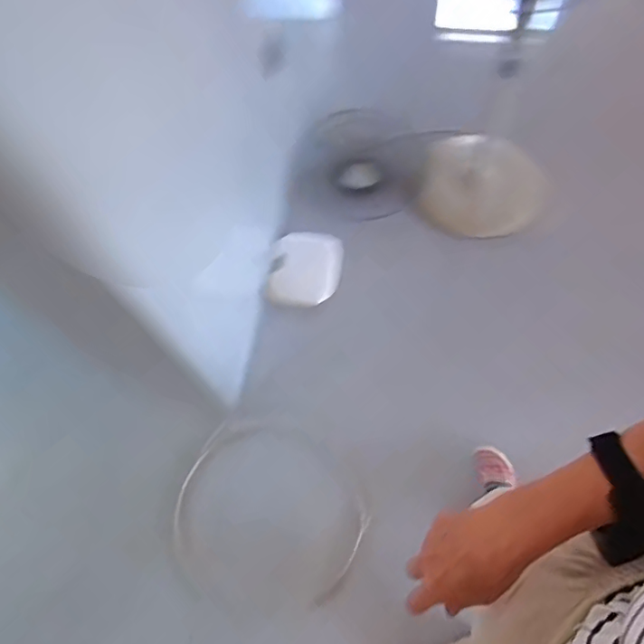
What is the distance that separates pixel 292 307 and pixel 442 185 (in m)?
0.688

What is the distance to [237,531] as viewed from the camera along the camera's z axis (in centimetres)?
135.0

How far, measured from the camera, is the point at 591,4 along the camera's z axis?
127.7cm

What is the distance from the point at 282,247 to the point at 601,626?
133.8cm

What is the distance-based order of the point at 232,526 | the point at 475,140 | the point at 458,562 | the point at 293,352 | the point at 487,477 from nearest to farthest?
1. the point at 458,562
2. the point at 487,477
3. the point at 232,526
4. the point at 293,352
5. the point at 475,140

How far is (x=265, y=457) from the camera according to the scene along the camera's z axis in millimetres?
1423

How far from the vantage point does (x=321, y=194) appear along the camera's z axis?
1.716 meters

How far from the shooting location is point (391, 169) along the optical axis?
1.754 meters

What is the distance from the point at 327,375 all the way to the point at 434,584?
104.7 cm

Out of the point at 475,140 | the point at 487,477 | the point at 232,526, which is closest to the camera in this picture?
the point at 487,477

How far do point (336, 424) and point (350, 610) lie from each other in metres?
0.459

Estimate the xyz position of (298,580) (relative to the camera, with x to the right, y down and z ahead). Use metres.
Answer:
(-0.059, 0.664, 1.323)

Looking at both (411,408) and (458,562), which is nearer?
(458,562)

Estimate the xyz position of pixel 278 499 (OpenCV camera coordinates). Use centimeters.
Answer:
(-11.8, 48.0, 138.9)

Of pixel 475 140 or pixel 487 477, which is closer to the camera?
pixel 487 477

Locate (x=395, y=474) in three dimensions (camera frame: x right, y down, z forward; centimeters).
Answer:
(19.4, 40.2, 135.6)

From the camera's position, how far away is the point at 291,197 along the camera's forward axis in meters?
1.717

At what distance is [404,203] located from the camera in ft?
5.843

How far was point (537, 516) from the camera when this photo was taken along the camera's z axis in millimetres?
374

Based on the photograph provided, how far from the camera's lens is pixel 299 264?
1542 mm

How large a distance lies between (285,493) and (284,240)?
73.8 centimetres

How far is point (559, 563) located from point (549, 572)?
11 mm

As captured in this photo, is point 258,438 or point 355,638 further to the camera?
point 258,438
